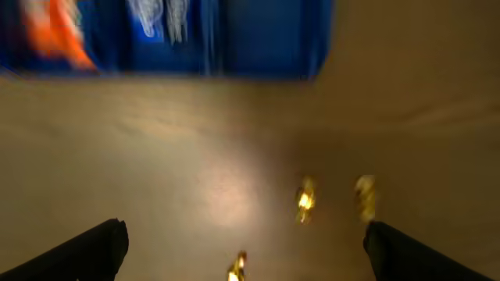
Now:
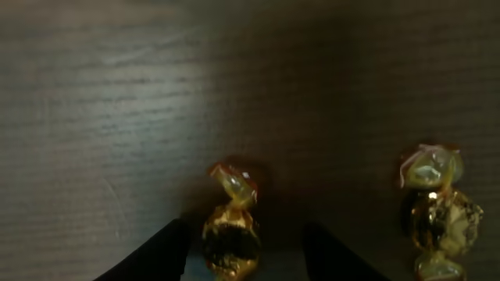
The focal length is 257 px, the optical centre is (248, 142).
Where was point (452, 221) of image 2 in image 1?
[368, 203]
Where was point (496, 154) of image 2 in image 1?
[384, 185]
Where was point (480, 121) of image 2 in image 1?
[378, 174]
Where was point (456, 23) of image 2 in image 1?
[370, 146]
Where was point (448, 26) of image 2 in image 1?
[368, 147]
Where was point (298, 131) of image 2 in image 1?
[325, 174]
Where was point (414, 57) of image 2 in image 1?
[359, 155]
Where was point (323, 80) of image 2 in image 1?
[333, 160]
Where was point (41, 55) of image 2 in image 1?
[257, 149]
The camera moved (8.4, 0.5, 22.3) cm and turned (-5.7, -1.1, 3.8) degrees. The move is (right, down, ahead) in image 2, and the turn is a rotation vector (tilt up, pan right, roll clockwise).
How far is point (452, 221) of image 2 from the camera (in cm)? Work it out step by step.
In image 1: (368, 203)
Lens distortion: small
Corrected for the turn = (368, 203) rotated by (5.7, 1.1, -3.8) degrees = (375, 169)
Disparity in x = 375 - 452 = -77 px
Pixels from centre = 375 - 248 = 127 px
Depth = (focal length * move right - pixels from centre * move ahead) / disparity = (257 * 8.4 - 127 * 22.3) / (-77) = (2158.8 - 2832.1) / (-77) = -673.3 / (-77) = 8.7 cm
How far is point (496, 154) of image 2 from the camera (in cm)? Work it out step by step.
In image 1: (384, 185)
Lens distortion: small
Corrected for the turn = (384, 185) rotated by (5.7, 1.1, -3.8) degrees = (391, 150)
Disparity in x = 391 - 496 = -105 px
Pixels from centre = 391 - 248 = 143 px
Depth = (focal length * move right - pixels from centre * move ahead) / disparity = (257 * 8.4 - 143 * 22.3) / (-105) = (2158.8 - 3188.9) / (-105) = -1030.1 / (-105) = 9.8 cm
